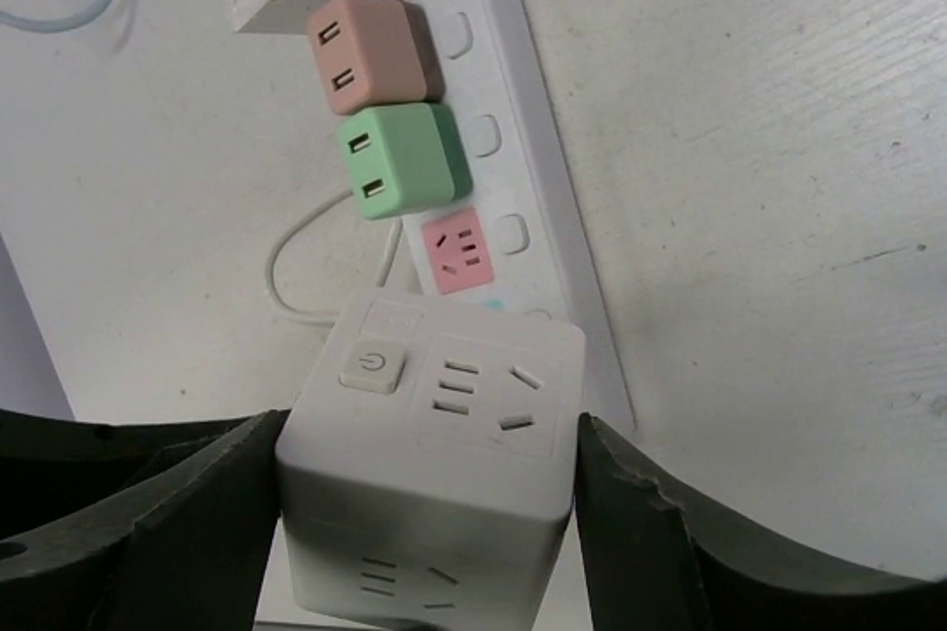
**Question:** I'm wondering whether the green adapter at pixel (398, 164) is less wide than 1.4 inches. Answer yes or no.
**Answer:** No.

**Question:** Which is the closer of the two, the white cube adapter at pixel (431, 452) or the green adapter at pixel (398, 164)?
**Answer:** Should be the white cube adapter.

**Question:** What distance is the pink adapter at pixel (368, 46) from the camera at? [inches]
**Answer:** Close to 10.1 inches.

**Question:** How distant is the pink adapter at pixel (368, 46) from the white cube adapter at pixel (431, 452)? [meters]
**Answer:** roughly 0.184 meters

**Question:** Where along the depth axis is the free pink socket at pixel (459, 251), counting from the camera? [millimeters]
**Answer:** Somewhere near 306 millimeters.

